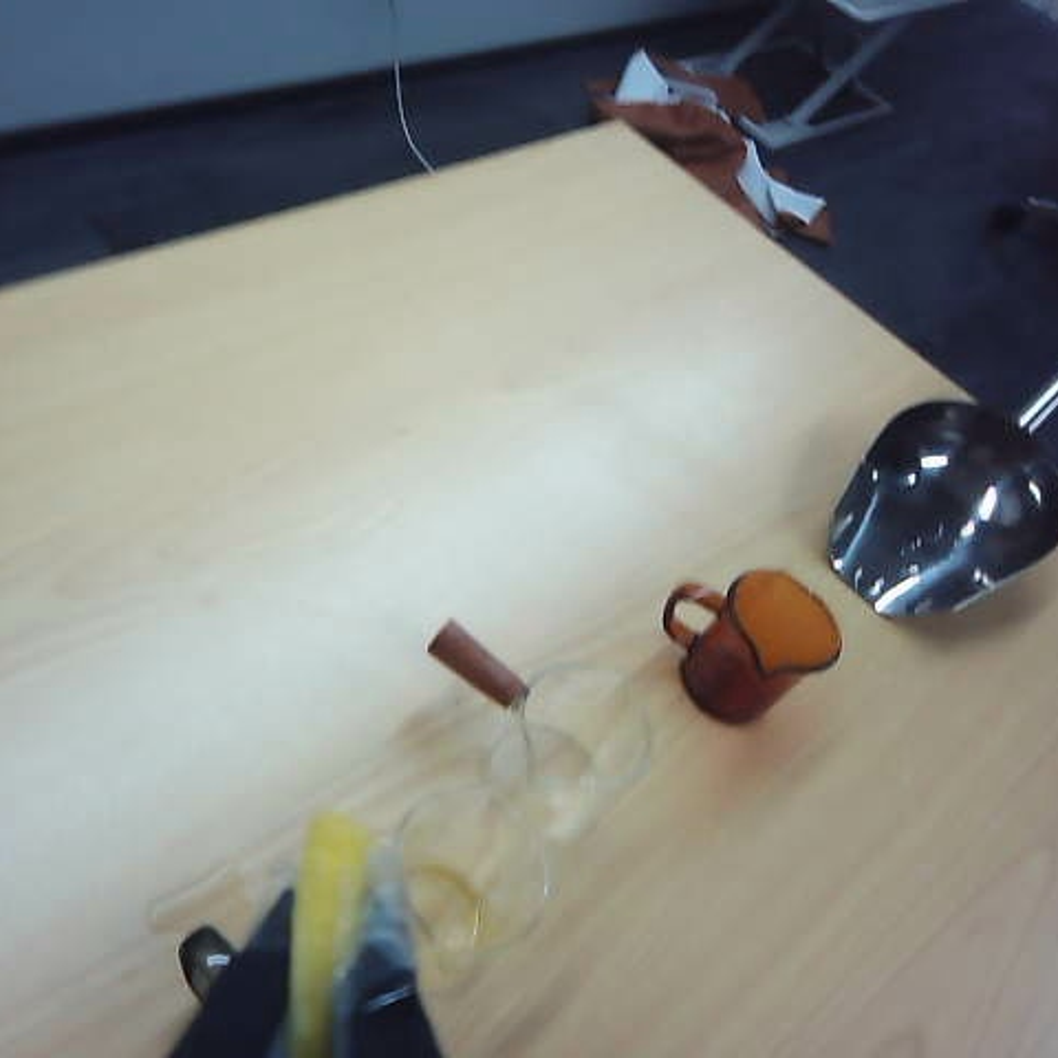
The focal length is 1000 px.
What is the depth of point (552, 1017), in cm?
40.4
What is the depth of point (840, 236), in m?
2.560
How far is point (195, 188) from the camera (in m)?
1.928
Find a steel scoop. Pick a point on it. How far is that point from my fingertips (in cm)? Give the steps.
Where the fingertips would meet: at (324, 932), depth ≈ 9.5 cm
Steel scoop: at (948, 505), depth ≈ 65.5 cm
Ahead = object depth - fingertip depth = 65.5 - 9.5 = 56.0 cm
Right of the fingertips ≈ 35.2 cm
Down from the fingertips ≈ -5.5 cm
Straight-line distance = √(ahead² + right² + down²) = √(56.0² + 35.2² + (-5.5)²) = 66.4 cm
